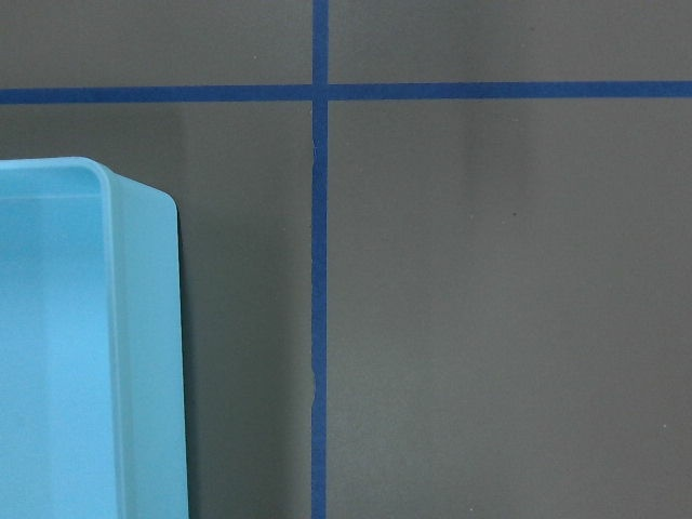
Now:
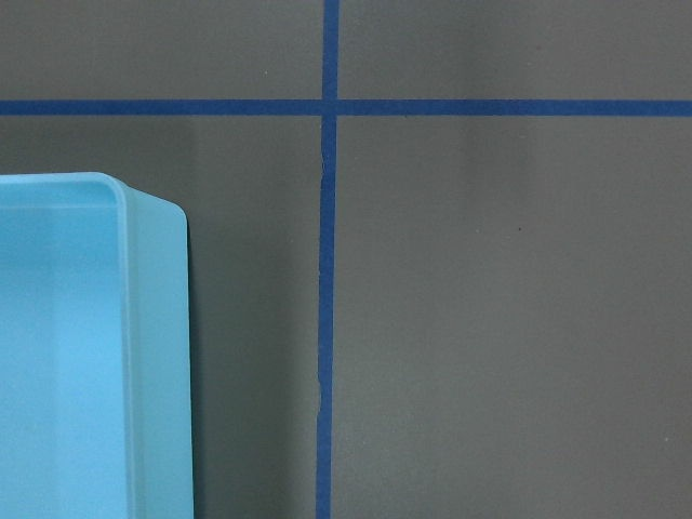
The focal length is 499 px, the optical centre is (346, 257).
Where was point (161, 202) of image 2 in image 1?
[149, 190]
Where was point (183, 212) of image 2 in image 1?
[172, 200]
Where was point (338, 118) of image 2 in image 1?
[330, 103]
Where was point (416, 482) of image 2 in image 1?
[412, 472]
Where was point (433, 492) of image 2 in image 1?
[429, 481]
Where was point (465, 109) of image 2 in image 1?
[458, 93]
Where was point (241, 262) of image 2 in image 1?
[233, 251]
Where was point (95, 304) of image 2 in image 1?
[85, 295]
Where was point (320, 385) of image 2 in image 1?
[314, 375]
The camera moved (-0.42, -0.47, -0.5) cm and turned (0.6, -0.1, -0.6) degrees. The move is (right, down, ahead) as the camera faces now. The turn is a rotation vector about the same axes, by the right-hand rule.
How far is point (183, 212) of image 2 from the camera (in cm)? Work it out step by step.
In image 1: (172, 200)
Lens distortion: small
Without the rotation = (172, 200) rotated by (-0.6, 0.1, 0.6) degrees = (174, 204)
Shift in x = 174 - 183 = -9 px, too small to triangulate
Depth by eye ≈ 33.5 cm
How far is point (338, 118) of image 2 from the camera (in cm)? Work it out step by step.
In image 1: (330, 103)
Lens distortion: small
Without the rotation = (330, 103) rotated by (-0.6, 0.1, 0.6) degrees = (333, 109)
Shift in y = 109 - 118 = -9 px, too small to triangulate
Depth by eye ≈ 33.6 cm
